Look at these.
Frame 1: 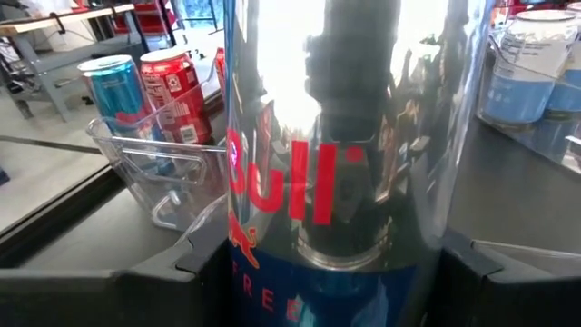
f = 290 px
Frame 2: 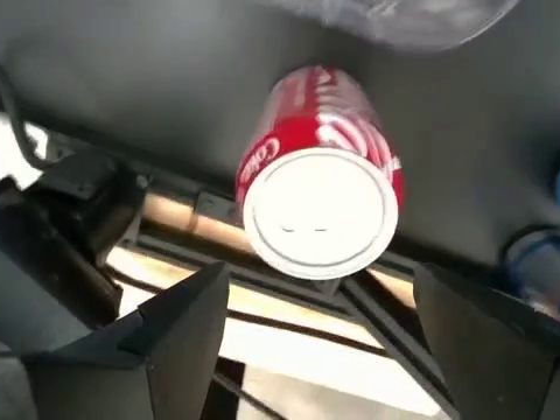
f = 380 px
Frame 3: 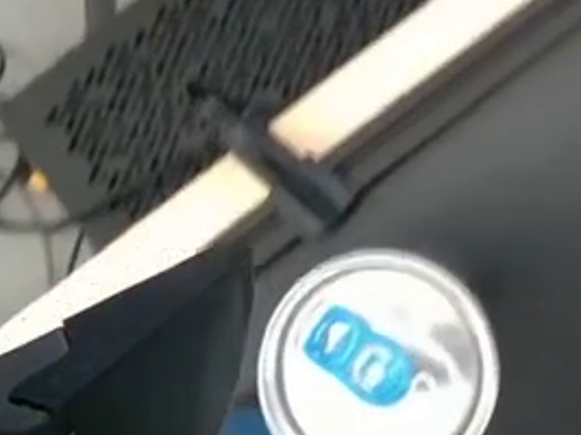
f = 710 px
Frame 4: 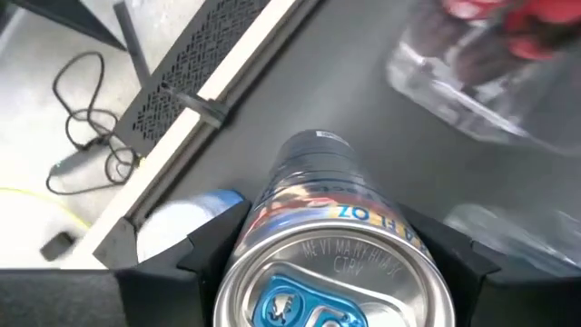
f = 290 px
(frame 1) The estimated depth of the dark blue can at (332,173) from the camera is 0.058m.
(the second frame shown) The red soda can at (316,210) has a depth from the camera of 0.144m.
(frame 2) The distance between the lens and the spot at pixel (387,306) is 0.222m.
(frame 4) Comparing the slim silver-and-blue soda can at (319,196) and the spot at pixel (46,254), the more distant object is the spot at pixel (46,254).
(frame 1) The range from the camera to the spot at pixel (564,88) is 0.361m.
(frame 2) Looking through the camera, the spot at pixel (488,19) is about 0.214m away.
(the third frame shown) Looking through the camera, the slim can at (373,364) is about 0.154m away.
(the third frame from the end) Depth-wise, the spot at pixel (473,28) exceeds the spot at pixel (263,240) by 0.063m.
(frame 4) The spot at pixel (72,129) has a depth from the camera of 1.206m.
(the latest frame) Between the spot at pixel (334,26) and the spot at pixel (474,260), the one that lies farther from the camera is the spot at pixel (334,26).
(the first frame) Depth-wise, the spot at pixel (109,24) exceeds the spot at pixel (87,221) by 2.775m.
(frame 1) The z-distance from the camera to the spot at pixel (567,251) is 0.224m.
